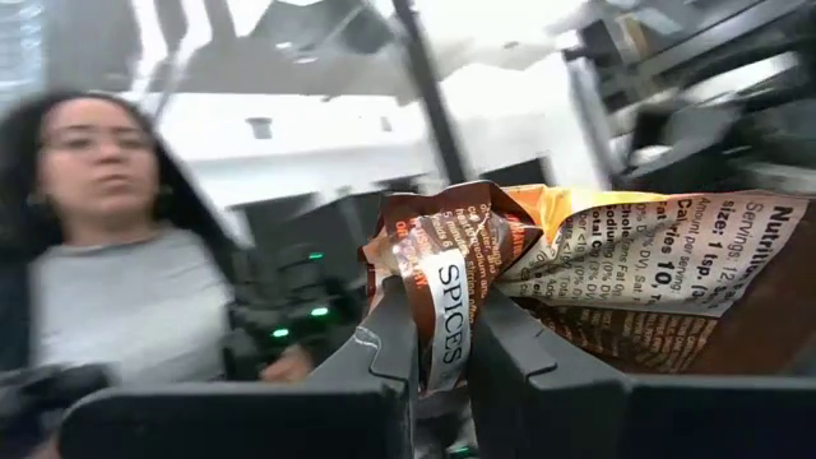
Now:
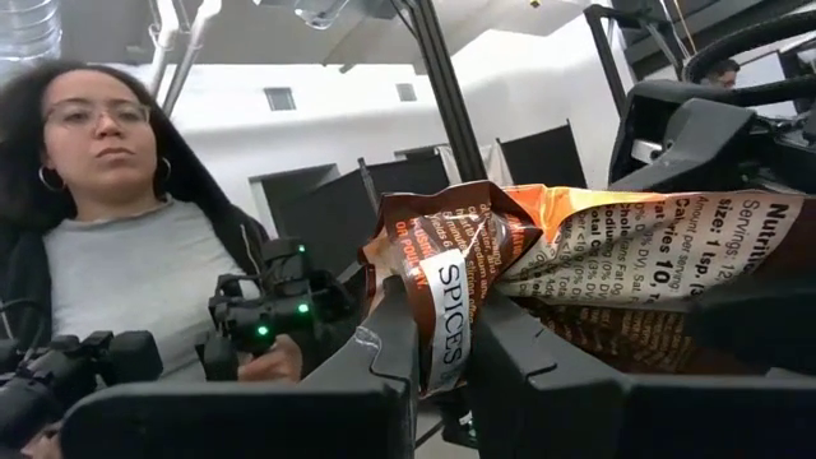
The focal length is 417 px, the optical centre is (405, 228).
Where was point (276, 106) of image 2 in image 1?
[257, 136]
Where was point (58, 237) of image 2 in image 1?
[47, 263]
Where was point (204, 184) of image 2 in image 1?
[205, 210]
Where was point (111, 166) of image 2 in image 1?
[110, 192]
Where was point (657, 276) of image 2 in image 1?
moved
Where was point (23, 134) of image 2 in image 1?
[20, 159]
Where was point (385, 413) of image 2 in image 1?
on the gripper
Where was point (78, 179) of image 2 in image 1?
[75, 204]
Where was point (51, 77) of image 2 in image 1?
[52, 104]
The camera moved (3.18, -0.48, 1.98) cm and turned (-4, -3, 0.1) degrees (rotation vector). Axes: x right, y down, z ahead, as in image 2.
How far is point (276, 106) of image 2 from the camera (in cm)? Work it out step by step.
Same point in image 1: (257, 136)
Lens distortion: small
With the camera's turn undone = (257, 136) rotated by (4, 3, -0.1) degrees = (279, 107)
Shift in x = 279 - 276 = 3 px, too small to triangulate
Depth by eye: about 431.2 cm
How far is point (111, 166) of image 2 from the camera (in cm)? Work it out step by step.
Same point in image 1: (110, 192)
Lens distortion: small
With the camera's turn undone = (110, 192) rotated by (4, 3, -0.1) degrees = (139, 165)
Shift in x = 139 - 111 = 28 px
Pixels from centre = 139 - 405 = -266 px
Depth = (focal length * move right - pixels from centre * move ahead) / shift = (417 * 3.18 - (-266) * 1.98) / 28 = (1326.06 - (-526.68)) / 28 = 1852.74 / 28 = 66.2 cm
